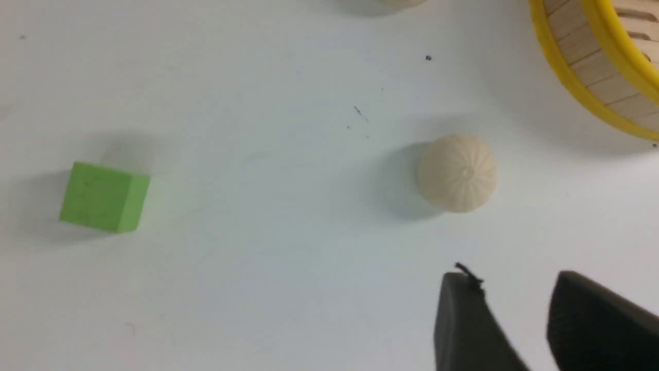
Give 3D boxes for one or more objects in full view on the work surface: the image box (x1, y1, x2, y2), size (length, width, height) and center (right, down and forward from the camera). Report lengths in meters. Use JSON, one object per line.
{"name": "green cube", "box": [59, 162, 150, 232], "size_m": [0.037, 0.036, 0.036], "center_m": [-0.137, 0.008, 0.293]}
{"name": "beige round object", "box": [418, 135, 497, 213], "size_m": [0.048, 0.047, 0.039], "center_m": [0.082, -0.007, 0.308]}

